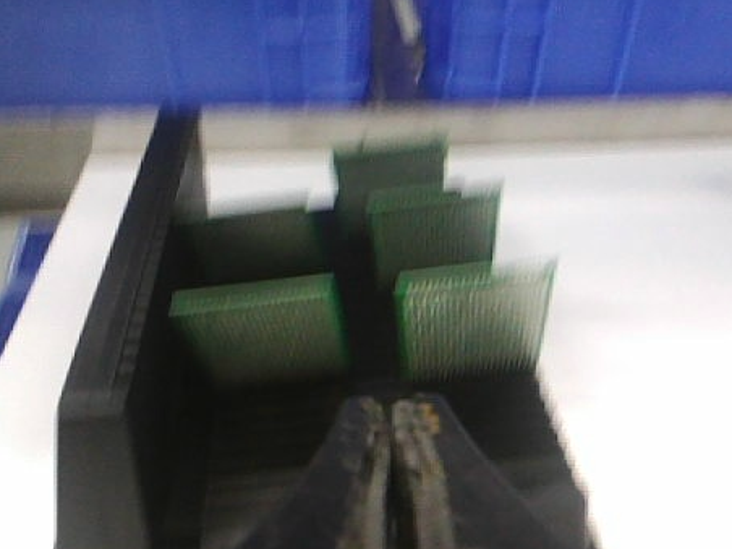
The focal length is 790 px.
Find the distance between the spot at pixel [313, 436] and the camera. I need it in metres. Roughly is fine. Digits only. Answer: 0.33
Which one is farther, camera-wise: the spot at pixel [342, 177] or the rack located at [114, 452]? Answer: spot at pixel [342, 177]
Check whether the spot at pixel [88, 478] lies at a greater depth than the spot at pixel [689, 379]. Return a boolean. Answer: false
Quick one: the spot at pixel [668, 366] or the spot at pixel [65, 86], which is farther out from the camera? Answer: spot at pixel [65, 86]
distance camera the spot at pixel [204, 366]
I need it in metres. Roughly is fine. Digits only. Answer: 0.34
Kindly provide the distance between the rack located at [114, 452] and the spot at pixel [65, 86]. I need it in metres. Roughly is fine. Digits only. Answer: 0.38
